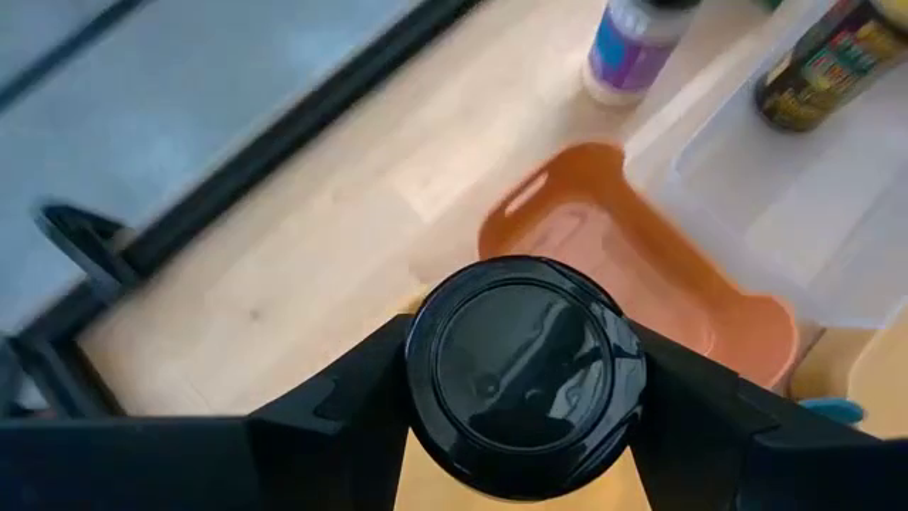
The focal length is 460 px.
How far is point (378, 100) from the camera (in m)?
0.325
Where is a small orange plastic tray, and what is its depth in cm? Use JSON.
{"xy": [646, 277], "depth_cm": 28.7}
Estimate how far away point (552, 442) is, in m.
0.077
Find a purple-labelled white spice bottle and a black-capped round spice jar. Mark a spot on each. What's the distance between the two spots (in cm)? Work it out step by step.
Purple-labelled white spice bottle: at (629, 51), depth ≈ 25.9 cm
Black-capped round spice jar: at (524, 376), depth ≈ 8.2 cm
Gap across the image ≈ 16.3 cm
Depth gap = 25.9 - 8.2 = 17.7 cm
Straight-line distance = √(gap across the image² + depth gap²) = √(16.3² + 17.7²) = 24.1 cm
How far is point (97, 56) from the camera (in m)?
1.328
